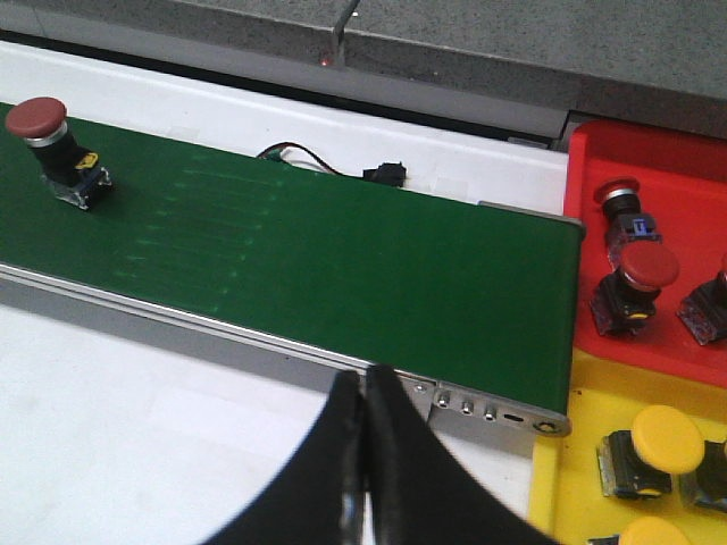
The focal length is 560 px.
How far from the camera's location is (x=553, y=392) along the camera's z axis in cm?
33.4

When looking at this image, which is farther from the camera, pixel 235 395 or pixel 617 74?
pixel 617 74

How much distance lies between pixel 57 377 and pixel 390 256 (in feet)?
0.862

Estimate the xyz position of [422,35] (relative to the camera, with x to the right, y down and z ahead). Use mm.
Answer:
(56, -203, 510)

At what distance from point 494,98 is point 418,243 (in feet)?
0.686

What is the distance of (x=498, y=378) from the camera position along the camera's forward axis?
0.340 meters

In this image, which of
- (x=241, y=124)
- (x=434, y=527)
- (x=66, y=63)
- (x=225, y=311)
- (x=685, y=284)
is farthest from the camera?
(x=66, y=63)

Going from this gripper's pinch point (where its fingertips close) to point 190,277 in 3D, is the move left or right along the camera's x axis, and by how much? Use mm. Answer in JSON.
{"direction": "left", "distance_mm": 119}

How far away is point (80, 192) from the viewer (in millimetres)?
404

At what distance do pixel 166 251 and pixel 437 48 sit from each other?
295mm

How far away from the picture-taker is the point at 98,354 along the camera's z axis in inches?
16.89

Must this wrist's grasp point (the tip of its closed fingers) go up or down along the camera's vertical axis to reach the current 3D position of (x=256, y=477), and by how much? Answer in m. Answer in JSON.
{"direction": "down", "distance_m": 0.113}

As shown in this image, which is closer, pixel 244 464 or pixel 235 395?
pixel 244 464

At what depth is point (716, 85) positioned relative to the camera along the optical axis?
0.466 m

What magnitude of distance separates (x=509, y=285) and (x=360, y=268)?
4.00 inches

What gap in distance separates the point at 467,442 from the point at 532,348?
0.283ft

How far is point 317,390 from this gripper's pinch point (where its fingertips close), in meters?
0.303

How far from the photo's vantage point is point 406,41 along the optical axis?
0.506m

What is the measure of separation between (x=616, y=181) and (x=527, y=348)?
201mm

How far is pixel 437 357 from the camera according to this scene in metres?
0.348

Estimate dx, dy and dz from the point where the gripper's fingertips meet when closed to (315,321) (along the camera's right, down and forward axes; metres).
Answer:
(-0.032, 0.009, 0.247)

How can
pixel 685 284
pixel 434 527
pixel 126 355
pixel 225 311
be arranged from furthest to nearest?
pixel 685 284, pixel 126 355, pixel 225 311, pixel 434 527

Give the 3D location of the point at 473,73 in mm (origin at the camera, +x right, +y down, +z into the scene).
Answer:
(103, -169, 510)

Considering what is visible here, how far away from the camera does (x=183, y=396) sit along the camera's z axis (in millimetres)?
408

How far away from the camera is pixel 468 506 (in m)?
0.066

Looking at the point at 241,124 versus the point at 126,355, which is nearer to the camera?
the point at 126,355

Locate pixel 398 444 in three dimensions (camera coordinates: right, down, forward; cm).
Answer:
(0.6, 2.7, 8.2)
